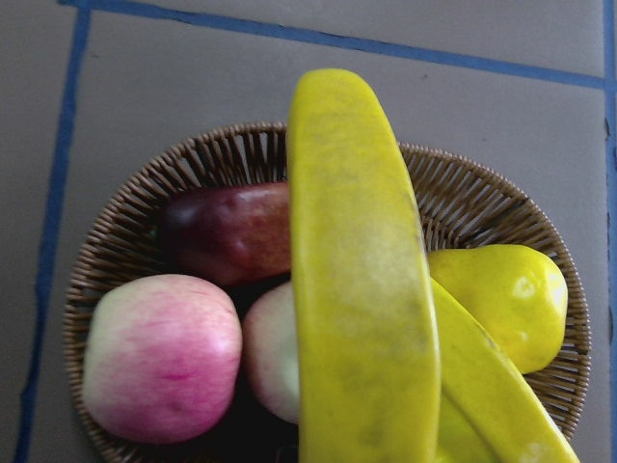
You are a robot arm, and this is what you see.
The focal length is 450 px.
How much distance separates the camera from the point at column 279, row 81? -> About 34.7 centimeters
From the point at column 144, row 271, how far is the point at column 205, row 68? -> About 17.3 centimeters
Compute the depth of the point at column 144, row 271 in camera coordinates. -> About 25.5 centimeters
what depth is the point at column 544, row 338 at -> About 23.1 centimeters
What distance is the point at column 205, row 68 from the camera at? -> About 34.3 centimeters
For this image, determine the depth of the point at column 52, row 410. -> About 29.8 centimeters
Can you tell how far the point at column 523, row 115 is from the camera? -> About 36.4 centimeters
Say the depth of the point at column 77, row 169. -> About 32.2 centimeters
